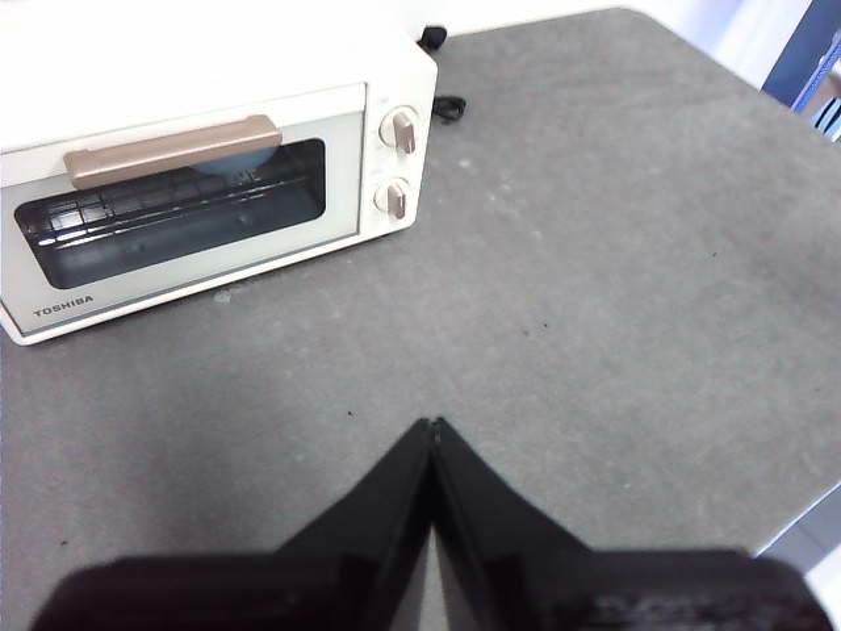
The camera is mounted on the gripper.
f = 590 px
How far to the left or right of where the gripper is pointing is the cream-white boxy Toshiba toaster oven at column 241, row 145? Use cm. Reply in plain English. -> Seen from the wrist camera, the cream-white boxy Toshiba toaster oven at column 241, row 145 is offset from the fingertips by 13 centimeters left.
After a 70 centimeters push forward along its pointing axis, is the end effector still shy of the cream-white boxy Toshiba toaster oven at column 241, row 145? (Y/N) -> N
